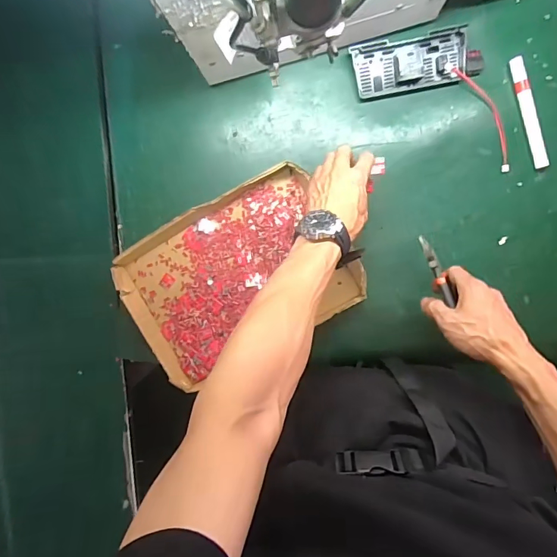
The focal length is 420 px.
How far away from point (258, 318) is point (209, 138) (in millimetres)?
358

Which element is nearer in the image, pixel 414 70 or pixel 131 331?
pixel 414 70

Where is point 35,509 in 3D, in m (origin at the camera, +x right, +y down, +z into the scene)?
(-0.431, 0.409, 0.725)

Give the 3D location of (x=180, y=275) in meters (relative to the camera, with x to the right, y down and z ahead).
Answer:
(-0.154, -0.005, 0.652)

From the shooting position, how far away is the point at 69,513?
0.730 metres

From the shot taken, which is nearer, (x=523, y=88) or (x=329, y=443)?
(x=329, y=443)

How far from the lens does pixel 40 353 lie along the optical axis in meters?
0.702

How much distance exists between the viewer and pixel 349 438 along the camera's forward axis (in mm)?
412

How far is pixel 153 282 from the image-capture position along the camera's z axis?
659 mm

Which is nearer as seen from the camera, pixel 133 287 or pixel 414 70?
pixel 414 70

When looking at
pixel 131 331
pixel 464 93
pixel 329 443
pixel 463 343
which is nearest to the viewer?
pixel 329 443

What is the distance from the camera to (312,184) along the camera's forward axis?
569 mm

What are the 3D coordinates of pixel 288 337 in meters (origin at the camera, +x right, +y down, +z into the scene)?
(0.009, 0.054, 0.392)

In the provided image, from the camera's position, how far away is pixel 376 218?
63.0cm

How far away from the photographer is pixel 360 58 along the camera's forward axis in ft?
1.941

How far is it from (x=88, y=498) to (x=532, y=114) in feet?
3.008

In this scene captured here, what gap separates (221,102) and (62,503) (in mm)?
736

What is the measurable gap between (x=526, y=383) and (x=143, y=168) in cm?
57.0

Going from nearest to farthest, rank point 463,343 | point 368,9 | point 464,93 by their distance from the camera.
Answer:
1. point 463,343
2. point 368,9
3. point 464,93

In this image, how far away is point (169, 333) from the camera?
663 mm

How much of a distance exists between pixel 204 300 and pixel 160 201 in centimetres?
17.1

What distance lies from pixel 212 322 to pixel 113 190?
0.263 metres

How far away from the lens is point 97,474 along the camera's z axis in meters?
0.728
